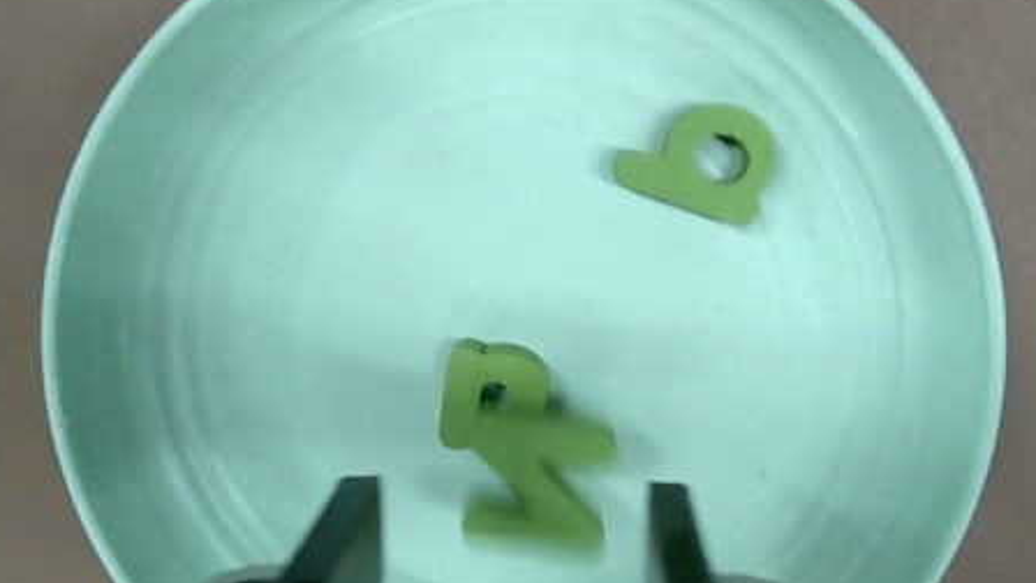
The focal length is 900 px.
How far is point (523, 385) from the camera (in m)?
0.199
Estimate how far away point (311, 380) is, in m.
0.206
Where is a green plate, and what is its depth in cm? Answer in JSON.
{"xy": [343, 172], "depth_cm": 19.7}
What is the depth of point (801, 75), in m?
0.186
